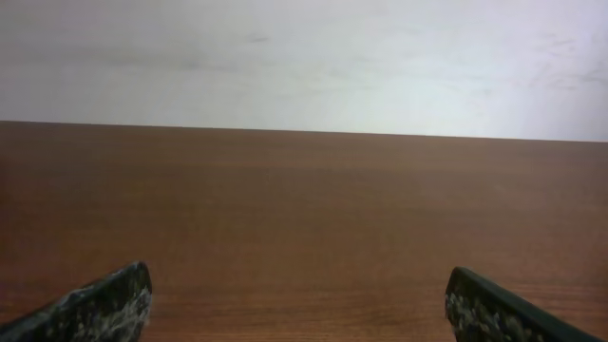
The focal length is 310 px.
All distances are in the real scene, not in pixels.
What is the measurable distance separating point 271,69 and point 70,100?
0.384 meters

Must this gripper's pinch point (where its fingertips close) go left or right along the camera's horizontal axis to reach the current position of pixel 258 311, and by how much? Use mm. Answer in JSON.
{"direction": "left", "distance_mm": 39}

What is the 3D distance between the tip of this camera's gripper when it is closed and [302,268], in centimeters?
23.2

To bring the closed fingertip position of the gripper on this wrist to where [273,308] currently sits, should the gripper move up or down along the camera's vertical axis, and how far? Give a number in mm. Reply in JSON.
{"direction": "down", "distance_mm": 89}

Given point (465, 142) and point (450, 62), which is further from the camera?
point (465, 142)

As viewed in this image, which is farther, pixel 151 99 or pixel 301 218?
pixel 151 99

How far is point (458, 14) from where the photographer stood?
1.748 feet

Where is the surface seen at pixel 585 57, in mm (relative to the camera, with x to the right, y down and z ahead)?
(532, -216, 578)

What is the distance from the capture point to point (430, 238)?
1.207 feet

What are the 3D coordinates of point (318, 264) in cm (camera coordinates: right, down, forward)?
(1.5, 9.7, 32.3)

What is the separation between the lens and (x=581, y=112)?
634mm

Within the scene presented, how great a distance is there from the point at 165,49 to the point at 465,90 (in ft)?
1.863

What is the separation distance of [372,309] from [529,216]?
29.1cm

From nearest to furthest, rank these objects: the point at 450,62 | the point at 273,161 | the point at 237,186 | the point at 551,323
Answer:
the point at 551,323 → the point at 237,186 → the point at 273,161 → the point at 450,62

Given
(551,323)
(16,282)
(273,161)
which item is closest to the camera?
(551,323)

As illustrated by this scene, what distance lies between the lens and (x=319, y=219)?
38.8 centimetres

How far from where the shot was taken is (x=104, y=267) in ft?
0.992

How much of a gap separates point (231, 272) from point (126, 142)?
0.363m

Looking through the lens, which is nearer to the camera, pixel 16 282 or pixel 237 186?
pixel 16 282

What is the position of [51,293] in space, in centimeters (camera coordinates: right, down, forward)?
(-22.7, 10.9, 27.4)

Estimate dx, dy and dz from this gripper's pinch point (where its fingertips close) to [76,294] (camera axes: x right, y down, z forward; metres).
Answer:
(-0.052, -0.005, -0.025)

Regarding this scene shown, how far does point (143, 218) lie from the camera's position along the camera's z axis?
0.369m

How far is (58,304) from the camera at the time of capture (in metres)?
0.066

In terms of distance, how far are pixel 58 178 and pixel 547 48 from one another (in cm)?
84.4

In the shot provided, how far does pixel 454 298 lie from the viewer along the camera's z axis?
92 millimetres

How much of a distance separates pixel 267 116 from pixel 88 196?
329mm

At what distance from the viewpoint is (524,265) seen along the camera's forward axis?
13.32 inches
